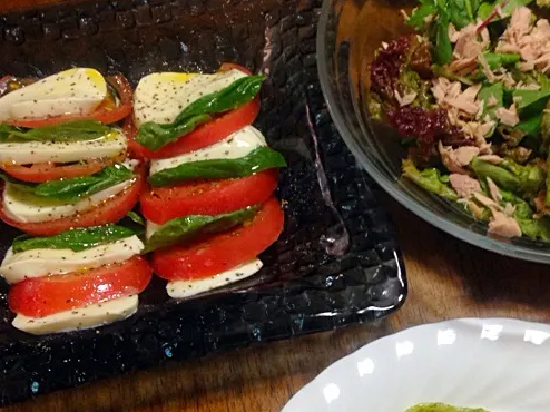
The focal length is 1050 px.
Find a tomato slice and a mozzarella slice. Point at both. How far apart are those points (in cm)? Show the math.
Tomato slice: pixel (78, 288), depth ≈ 49.1 cm
Mozzarella slice: pixel (79, 316), depth ≈ 48.5 cm
Difference in the image plane ≈ 1.3 cm
Depth difference = 49.1 − 48.5 = 0.6 cm
Distance = √(difference in the image plane² + depth difference²) = √(1.3² + 0.6²) = 1.4 cm
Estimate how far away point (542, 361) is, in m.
0.481
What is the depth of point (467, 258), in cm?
53.2
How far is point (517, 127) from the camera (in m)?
0.506
